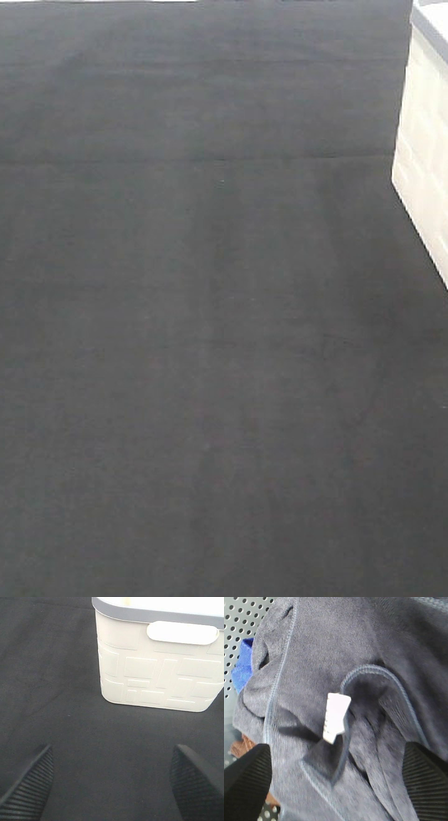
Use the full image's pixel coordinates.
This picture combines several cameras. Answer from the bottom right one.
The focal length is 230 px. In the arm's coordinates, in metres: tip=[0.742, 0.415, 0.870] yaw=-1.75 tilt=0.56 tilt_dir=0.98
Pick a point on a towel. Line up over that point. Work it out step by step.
Towel: at (327, 658)
Spot straight below the gripper: (377, 729)
Gap right in the picture: about -0.051 m
Gap up in the picture: about 0.055 m
Picture right, in the arm's axes = (cos(yaw), sin(yaw)) = (cos(-1.75), sin(-1.75)) = (-0.178, -0.984)
Picture up, in the arm's axes = (-sin(yaw), cos(yaw)) = (0.984, -0.178)
Move = gap right * picture right + gap up * picture up = -0.051 * (-0.178, -0.984) + 0.055 * (0.984, -0.178) = (0.063, 0.040) m
New position = tip + move = (0.742, 0.415) + (0.063, 0.040) = (0.805, 0.455) m
Length of the move = sqrt(0.063^2 + 0.040^2) = 0.075 m
Lined up to begin with (within 0.02 m)? 0.075 >= 0.02, so no
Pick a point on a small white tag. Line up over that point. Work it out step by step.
Small white tag: at (335, 715)
Spot straight below the gripper: (377, 729)
Gap right in the picture: about -0.008 m
Gap up in the picture: about 0.021 m
Picture right, in the arm's axes = (cos(yaw), sin(yaw)) = (cos(-1.75), sin(-1.75)) = (-0.178, -0.984)
Picture up, in the arm's axes = (-sin(yaw), cos(yaw)) = (0.984, -0.178)
Move = gap right * picture right + gap up * picture up = -0.008 * (-0.178, -0.984) + 0.021 * (0.984, -0.178) = (0.022, 0.004) m
New position = tip + move = (0.742, 0.415) + (0.022, 0.004) = (0.764, 0.419) m
Length of the move = sqrt(0.022^2 + 0.004^2) = 0.022 m
Lined up to begin with (within 0.02 m)? 0.022 >= 0.02, so no
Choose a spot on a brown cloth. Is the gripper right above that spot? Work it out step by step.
Brown cloth: at (242, 747)
Spot straight below the gripper: (377, 729)
Gap right in the picture: about -0.139 m
Gap up in the picture: about -0.037 m
Picture right, in the arm's axes = (cos(yaw), sin(yaw)) = (cos(-1.75), sin(-1.75)) = (-0.178, -0.984)
Picture up, in the arm's axes = (-sin(yaw), cos(yaw)) = (0.984, -0.178)
Move = gap right * picture right + gap up * picture up = -0.139 * (-0.178, -0.984) + (-0.037) * (0.984, -0.178) = (-0.012, 0.143) m
New position = tip + move = (0.742, 0.415) + (-0.012, 0.143) = (0.730, 0.558) m
Length of the move = sqrt((-0.012)^2 + 0.143^2) = 0.144 m
Lined up (within 0.02 m)? 0.144 >= 0.02, so no
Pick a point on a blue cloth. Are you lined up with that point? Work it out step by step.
Blue cloth: at (244, 665)
Spot straight below the gripper: (377, 729)
Gap right in the picture: about -0.159 m
Gap up in the picture: about 0.045 m
Picture right, in the arm's axes = (cos(yaw), sin(yaw)) = (cos(-1.75), sin(-1.75)) = (-0.178, -0.984)
Picture up, in the arm's axes = (-sin(yaw), cos(yaw)) = (0.984, -0.178)
Move = gap right * picture right + gap up * picture up = -0.159 * (-0.178, -0.984) + 0.045 * (0.984, -0.178) = (0.073, 0.148) m
New position = tip + move = (0.742, 0.415) + (0.073, 0.148) = (0.815, 0.563) m
Length of the move = sqrt(0.073^2 + 0.148^2) = 0.165 m
Lined up (within 0.02 m)? 0.165 >= 0.02, so no
